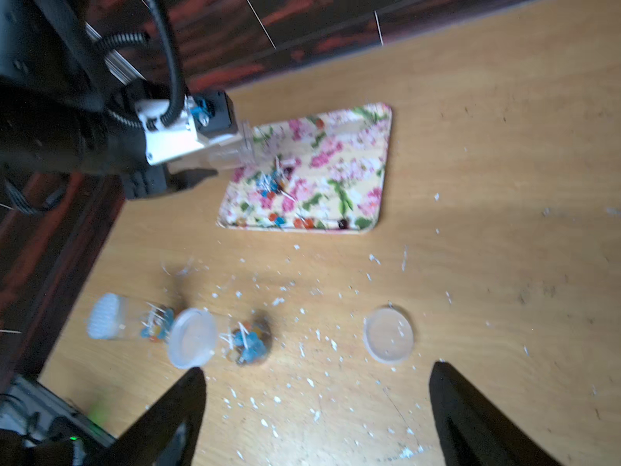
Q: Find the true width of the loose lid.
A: Somewhere near 5.6 centimeters.
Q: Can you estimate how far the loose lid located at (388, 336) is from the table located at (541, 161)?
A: Roughly 25.8 centimeters in a straight line.
